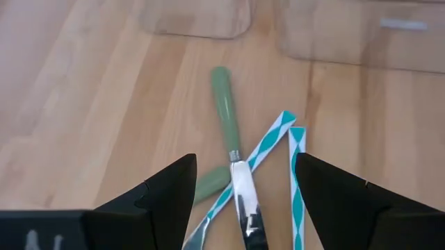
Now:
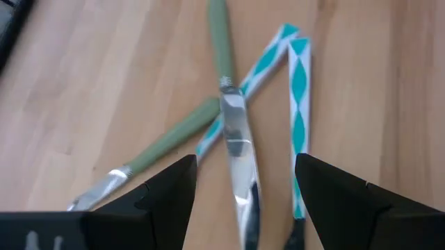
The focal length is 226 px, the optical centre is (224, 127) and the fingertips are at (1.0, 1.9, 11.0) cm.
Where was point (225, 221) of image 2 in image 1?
out of view
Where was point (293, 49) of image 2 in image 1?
[293, 136]
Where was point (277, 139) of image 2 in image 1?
[279, 210]
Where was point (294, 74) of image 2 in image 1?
[293, 157]
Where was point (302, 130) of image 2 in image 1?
[300, 204]
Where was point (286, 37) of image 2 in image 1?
[285, 123]
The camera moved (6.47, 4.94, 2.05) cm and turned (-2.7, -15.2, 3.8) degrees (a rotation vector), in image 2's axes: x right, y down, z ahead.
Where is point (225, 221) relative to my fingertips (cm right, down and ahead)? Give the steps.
Same point in image 1: out of view, so can't triangulate
Depth by eye ≈ 15.5 cm
Right of the camera = (x - centre x) · depth / focal length = (225 - 224) · 15.5 / 226 = 0.1 cm
Down from the camera = (y - centre y) · depth / focal length = (221 - 127) · 15.5 / 226 = 6.4 cm
Offset = (right, down, depth) - fingertips = (0.1, 6.4, 15.5) - (1.0, 1.9, 11.0) = (-0.9, 4.5, 4.5) cm
Is that point where the fingertips would close? no
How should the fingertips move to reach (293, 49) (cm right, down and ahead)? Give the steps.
Same point in image 1: (293, 136)
Lens distortion: small
With the camera's turn undone = (293, 136) rotated by (2.7, 15.2, -3.8) degrees = (366, 118)
Shift in x = 366 - 293 = 73 px
Pixels from centre = 366 - 224 = 142 px
Depth = (focal length · move right - pixels from centre · move ahead) / shift = (226 · 6.47 - 142 · 2.05) / 73 = (1462.22 - 291.1) / 73 = 1171.12 / 73 = 16.0 cm
Right of the camera = (x - centre x) · depth / focal length = (293 - 224) · 16.0 / 226 = 4.9 cm
Down from the camera = (y - centre y) · depth / focal length = (49 - 127) · 16.0 / 226 = -5.5 cm
Offset = (right, down, depth) - fingertips = (4.9, -5.5, 16.0) - (1.0, 1.9, 11.0) = (3.9, -7.4, 5.0) cm
Is that point where the fingertips would close? no
